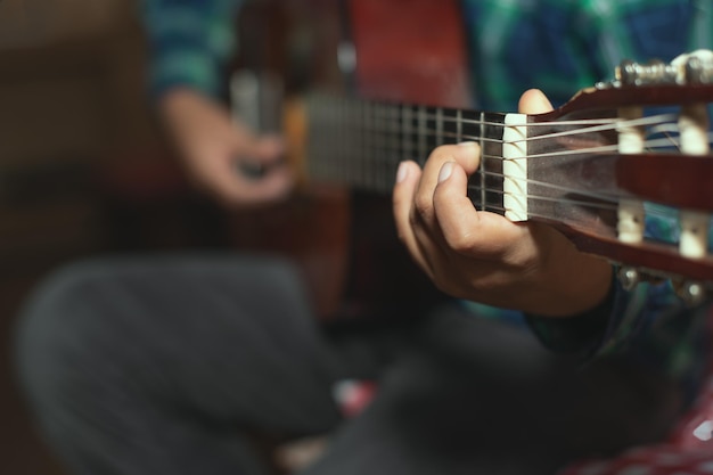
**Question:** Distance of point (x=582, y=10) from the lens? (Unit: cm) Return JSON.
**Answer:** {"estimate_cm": 87.9}

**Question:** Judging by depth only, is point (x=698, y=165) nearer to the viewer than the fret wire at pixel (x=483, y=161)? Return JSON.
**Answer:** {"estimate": true}

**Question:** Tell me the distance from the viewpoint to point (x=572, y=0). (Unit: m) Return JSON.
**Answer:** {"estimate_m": 0.887}

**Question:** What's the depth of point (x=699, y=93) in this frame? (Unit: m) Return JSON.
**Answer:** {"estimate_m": 0.624}

